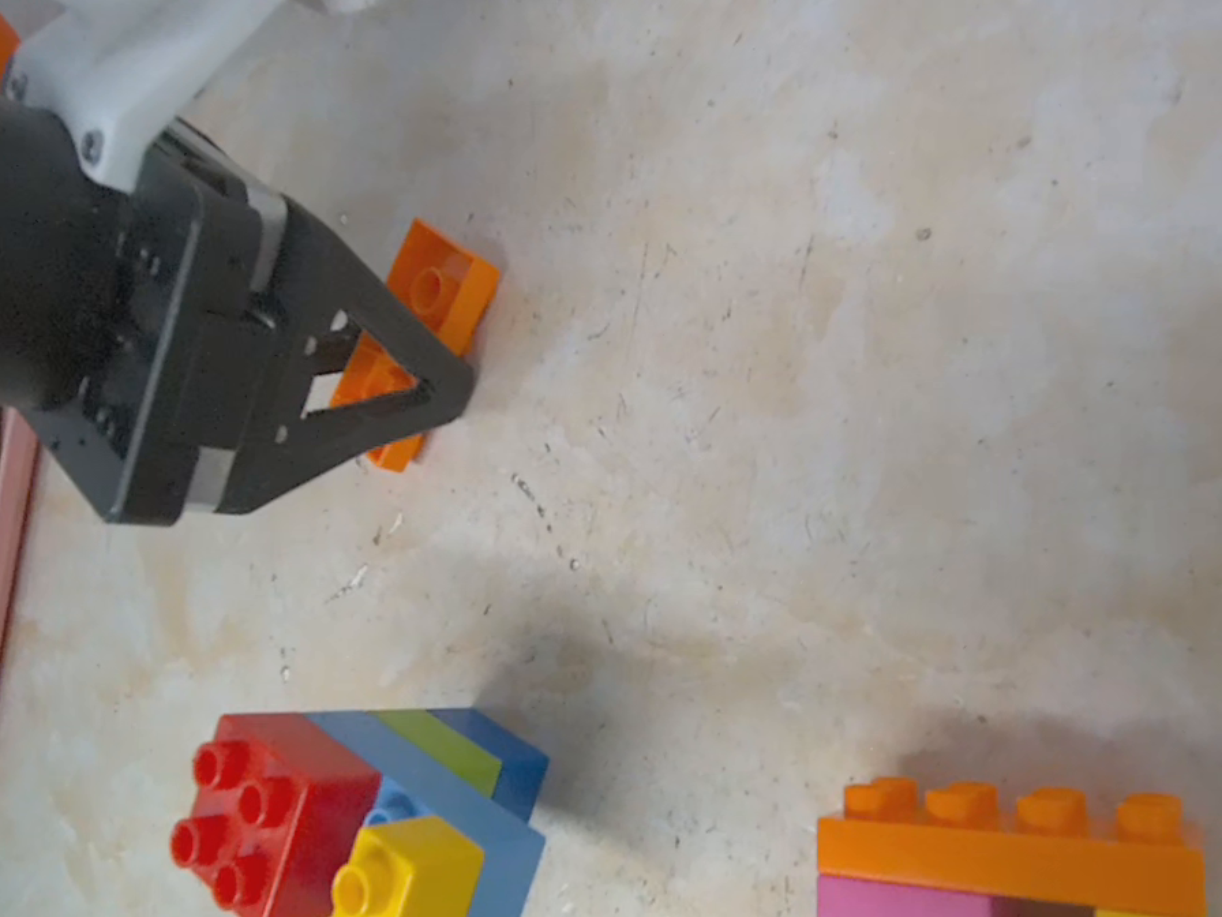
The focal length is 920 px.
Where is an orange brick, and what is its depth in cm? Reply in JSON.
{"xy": [908, 837], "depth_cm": 16.1}
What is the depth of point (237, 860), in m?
0.180
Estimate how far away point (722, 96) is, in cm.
23.2
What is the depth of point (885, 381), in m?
0.202
